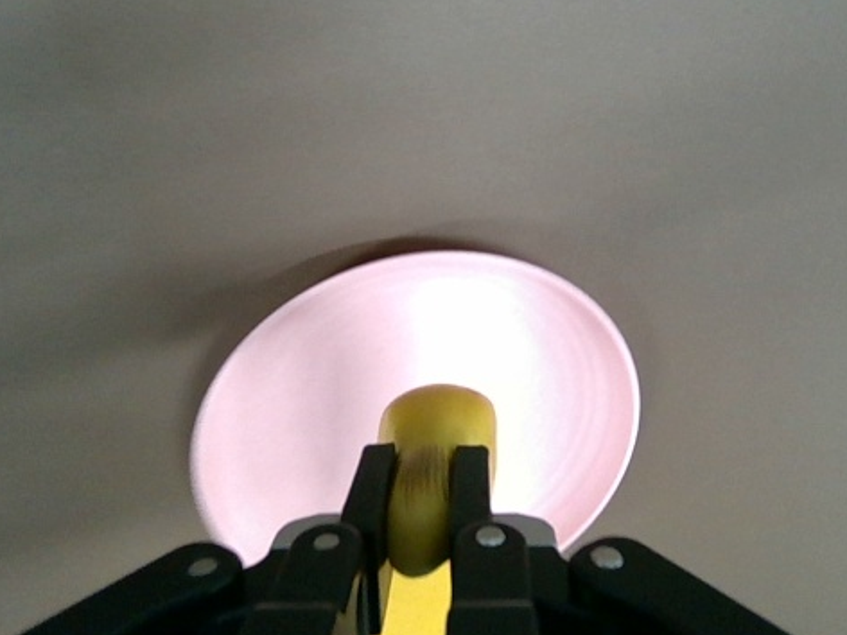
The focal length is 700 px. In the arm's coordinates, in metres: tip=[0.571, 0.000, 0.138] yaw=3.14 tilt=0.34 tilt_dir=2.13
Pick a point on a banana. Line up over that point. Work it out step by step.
Banana: pixel (436, 418)
Going straight down, the gripper lands at: (425, 485)
Gap right in the image: about 0.005 m
Gap up in the image: about 0.011 m
Image right, in the arm's axes = (cos(yaw), sin(yaw)) = (cos(3.14), sin(3.14)) = (-1.000, 0.002)
Image up, in the arm's axes = (-sin(yaw), cos(yaw)) = (-0.002, -1.000)
Move = gap right * image right + gap up * image up = 0.005 * (-1.000, 0.002) + 0.011 * (-0.002, -1.000) = (-0.005, -0.011) m
Target = tip + move = (0.571, 0.000) + (-0.005, -0.011) = (0.566, -0.011) m
Distance to move = sqrt((-0.005)^2 + (-0.011)^2) = 0.012 m
Lined up before moving (within 0.02 m)? 0.012 < 0.02, so yes
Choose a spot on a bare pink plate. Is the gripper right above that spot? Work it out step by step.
Bare pink plate: pixel (488, 323)
Going straight down, the gripper lands at: (425, 485)
Gap right in the image: about 0.046 m
Gap up in the image: about -0.039 m, after correcting for the viewing angle (in raw pixels, the point is above the landing spot)
Image right, in the arm's axes = (cos(yaw), sin(yaw)) = (cos(3.14), sin(3.14)) = (-1.000, 0.002)
Image up, in the arm's axes = (-sin(yaw), cos(yaw)) = (-0.002, -1.000)
Move = gap right * image right + gap up * image up = 0.046 * (-1.000, 0.002) + (-0.039) * (-0.002, -1.000) = (-0.046, 0.039) m
Target = tip + move = (0.571, 0.000) + (-0.046, 0.039) = (0.525, 0.039) m
Distance to move = sqrt((-0.046)^2 + 0.039^2) = 0.060 m
Lined up (within 0.02 m)? 0.060 >= 0.02, so no
